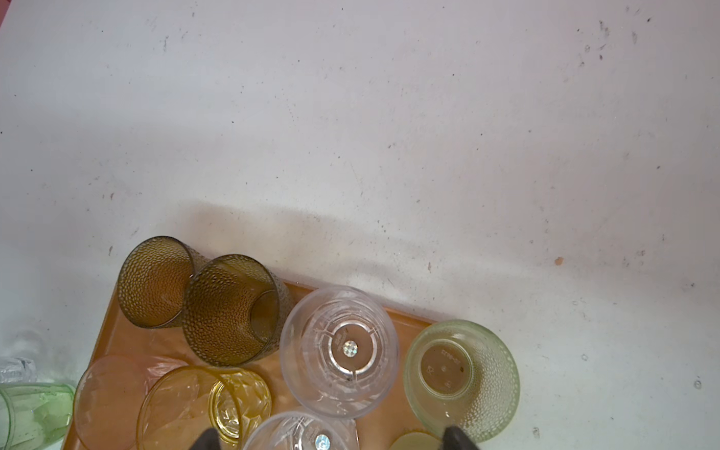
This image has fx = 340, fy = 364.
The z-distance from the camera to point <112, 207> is 0.39m.
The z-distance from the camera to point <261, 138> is 0.39m.
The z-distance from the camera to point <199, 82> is 0.42m.
